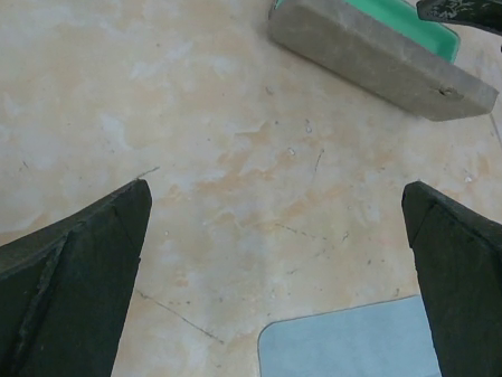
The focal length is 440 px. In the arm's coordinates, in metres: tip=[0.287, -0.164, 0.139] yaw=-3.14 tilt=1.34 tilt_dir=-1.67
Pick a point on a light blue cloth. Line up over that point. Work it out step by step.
Light blue cloth: pixel (366, 355)
Where the gripper would land: (191, 256)
Offset right in the picture ≈ 0.118 m
Offset up in the picture ≈ -0.051 m
Picture right, in the arm's axes = (cos(yaw), sin(yaw)) = (cos(-3.14), sin(-3.14)) = (-1.000, -0.002)
Picture up, in the arm's axes = (-sin(yaw), cos(yaw)) = (0.002, -1.000)
Move = offset right × picture right + offset up × picture up = 0.118 × (-1.000, -0.002) + (-0.051) × (0.002, -1.000) = (-0.118, 0.051) m
Target = tip + move = (0.287, -0.164) + (-0.118, 0.051) = (0.169, -0.113) m
Length of the move = √((-0.118)² + 0.051²) = 0.129 m
Lined up already (within 0.02 m)? 0.129 ≥ 0.02, so no
